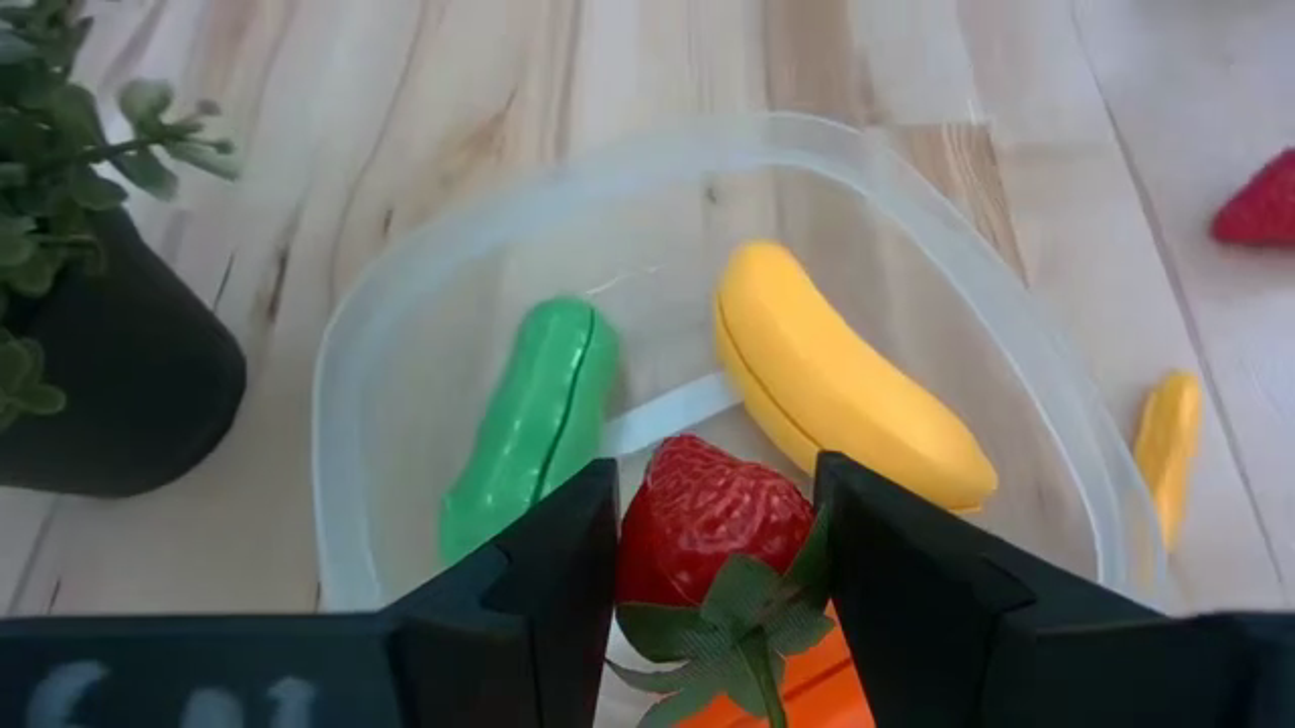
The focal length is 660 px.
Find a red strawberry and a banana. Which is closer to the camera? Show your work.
Red strawberry: pixel (717, 508), depth ≈ 9.8 cm
Banana: pixel (830, 397), depth ≈ 16.2 cm
Compare the depths: 9.8 < 16.2
Closer: red strawberry
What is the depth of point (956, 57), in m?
0.26
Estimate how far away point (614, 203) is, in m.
0.24
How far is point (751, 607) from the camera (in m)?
0.09
